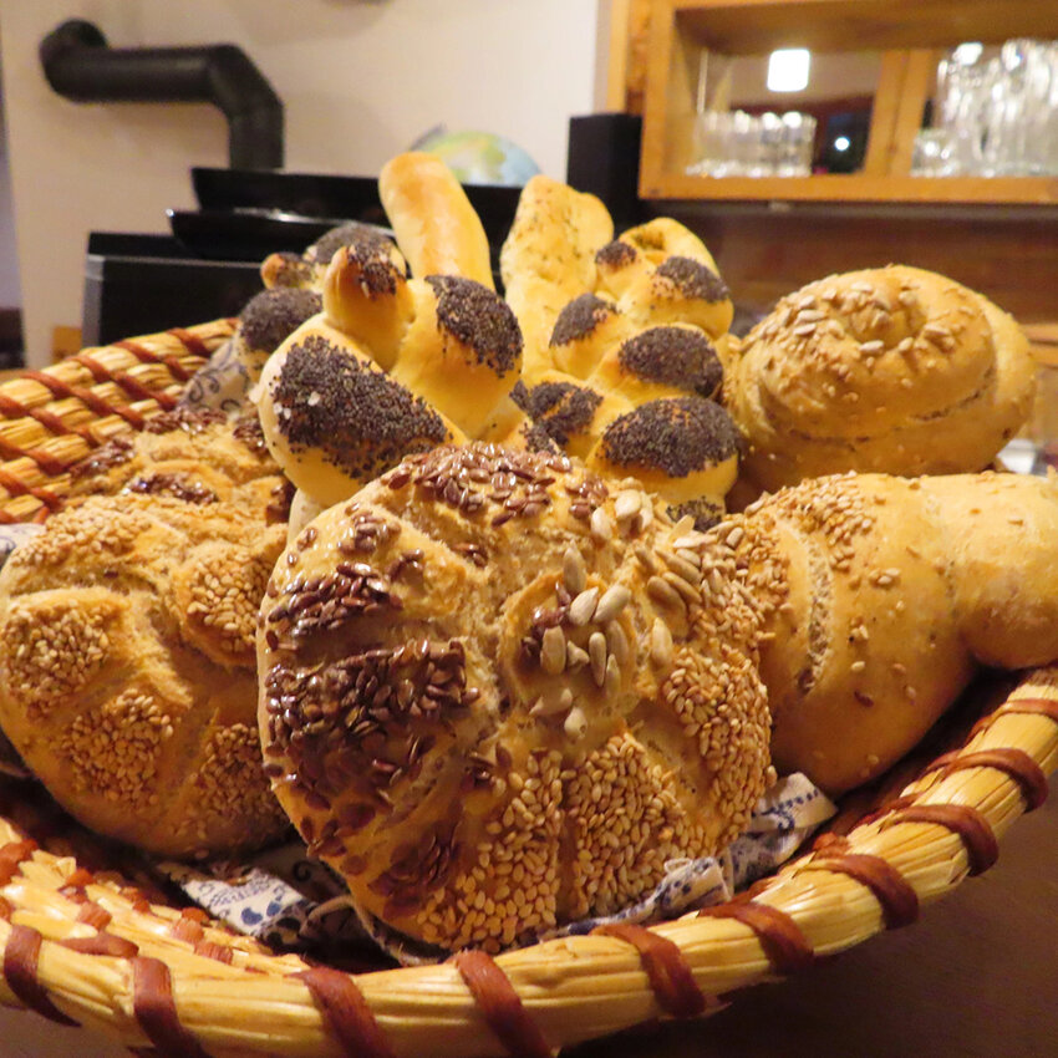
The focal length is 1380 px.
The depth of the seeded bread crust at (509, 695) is 261 mm.
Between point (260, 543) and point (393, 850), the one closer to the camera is point (393, 850).
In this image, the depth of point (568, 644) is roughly 258 mm.
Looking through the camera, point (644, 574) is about 278 mm away.
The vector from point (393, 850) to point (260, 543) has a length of 90 mm.
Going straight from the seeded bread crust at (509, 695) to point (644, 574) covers 39 mm.
